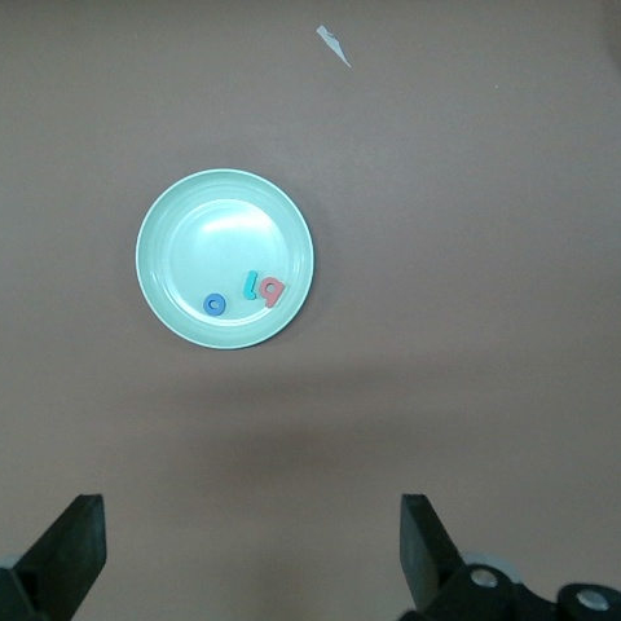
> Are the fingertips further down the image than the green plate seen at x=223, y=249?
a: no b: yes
b
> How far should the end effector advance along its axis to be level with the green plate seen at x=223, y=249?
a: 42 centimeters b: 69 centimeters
a
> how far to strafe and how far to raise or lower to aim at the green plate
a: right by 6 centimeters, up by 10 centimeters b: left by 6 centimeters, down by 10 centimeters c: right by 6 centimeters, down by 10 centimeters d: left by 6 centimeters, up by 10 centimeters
d
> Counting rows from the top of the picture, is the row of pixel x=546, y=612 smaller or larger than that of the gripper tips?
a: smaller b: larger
b
